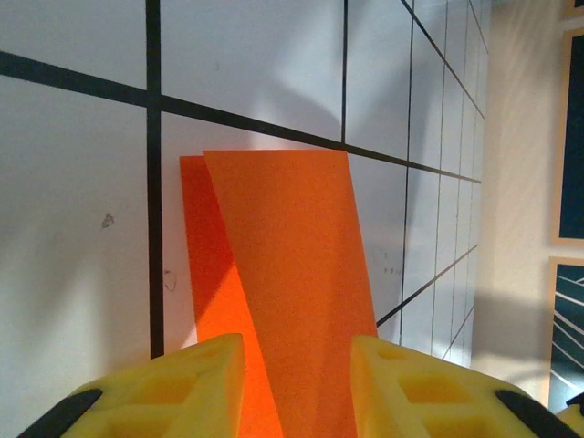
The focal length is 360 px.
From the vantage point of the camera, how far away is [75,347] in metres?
0.073

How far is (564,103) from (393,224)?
0.508 meters

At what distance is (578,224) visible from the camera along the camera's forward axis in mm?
547

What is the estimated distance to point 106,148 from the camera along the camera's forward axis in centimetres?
7.6

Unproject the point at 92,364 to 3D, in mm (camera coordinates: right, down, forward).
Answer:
(-42, 31, 77)

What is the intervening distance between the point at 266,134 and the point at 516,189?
0.598 m

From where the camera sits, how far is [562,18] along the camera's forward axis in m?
0.544

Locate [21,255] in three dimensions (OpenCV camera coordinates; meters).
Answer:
(-0.049, 0.006, 0.065)

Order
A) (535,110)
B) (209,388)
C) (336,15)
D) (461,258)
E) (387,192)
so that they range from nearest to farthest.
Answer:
(209,388), (336,15), (387,192), (461,258), (535,110)

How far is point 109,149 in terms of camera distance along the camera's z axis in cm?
7.7

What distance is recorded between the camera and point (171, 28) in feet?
0.288

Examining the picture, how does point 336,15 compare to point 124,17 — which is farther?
point 336,15

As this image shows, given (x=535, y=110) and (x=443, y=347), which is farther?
(x=535, y=110)

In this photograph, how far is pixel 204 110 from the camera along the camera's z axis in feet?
0.322

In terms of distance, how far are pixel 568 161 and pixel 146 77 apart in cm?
65.7

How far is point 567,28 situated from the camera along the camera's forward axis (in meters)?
0.542

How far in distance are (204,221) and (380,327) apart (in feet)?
0.535

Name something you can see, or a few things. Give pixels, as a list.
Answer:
- paper (283, 237)
